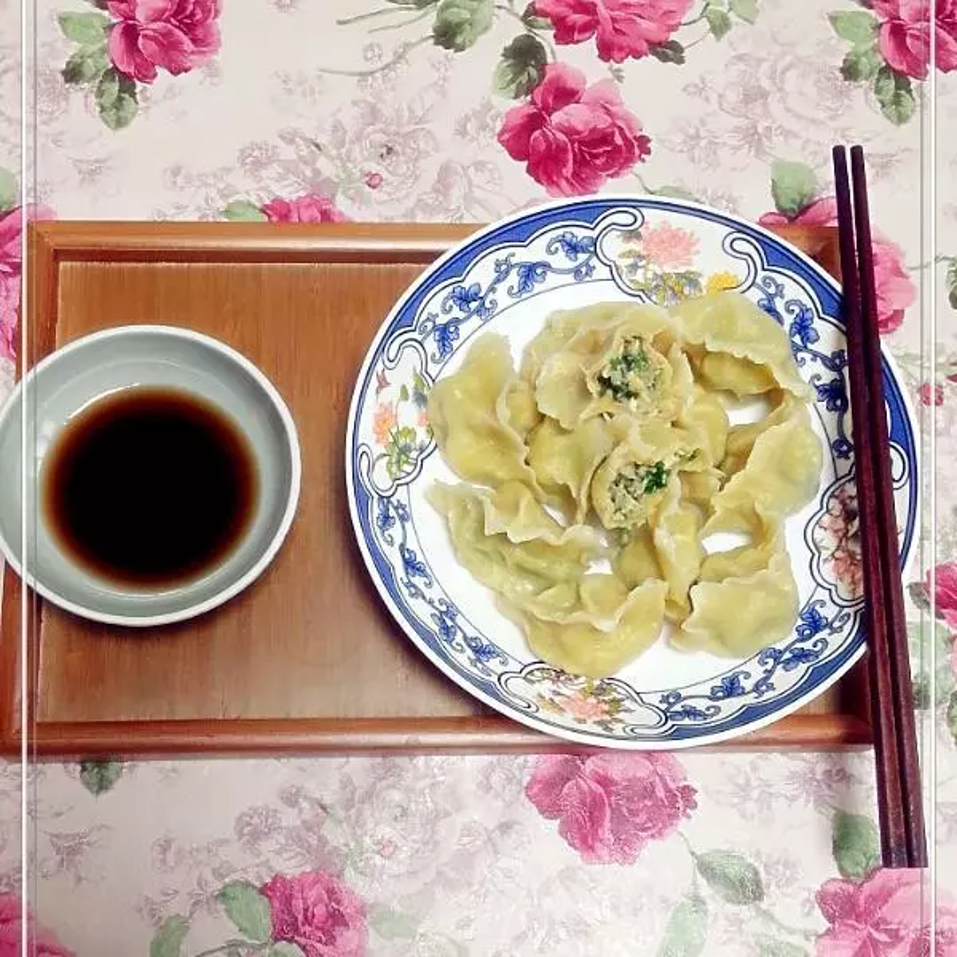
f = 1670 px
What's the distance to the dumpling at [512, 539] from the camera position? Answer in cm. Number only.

57.9

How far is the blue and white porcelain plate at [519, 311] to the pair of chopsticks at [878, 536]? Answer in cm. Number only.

15.0

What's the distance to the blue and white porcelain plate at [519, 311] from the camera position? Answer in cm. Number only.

60.7

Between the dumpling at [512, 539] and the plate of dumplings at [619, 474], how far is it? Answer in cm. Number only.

4.4

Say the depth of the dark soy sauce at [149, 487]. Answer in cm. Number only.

59.4

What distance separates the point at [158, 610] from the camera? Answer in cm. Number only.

56.9

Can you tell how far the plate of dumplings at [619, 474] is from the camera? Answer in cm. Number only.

58.2

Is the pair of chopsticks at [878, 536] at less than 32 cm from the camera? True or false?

false

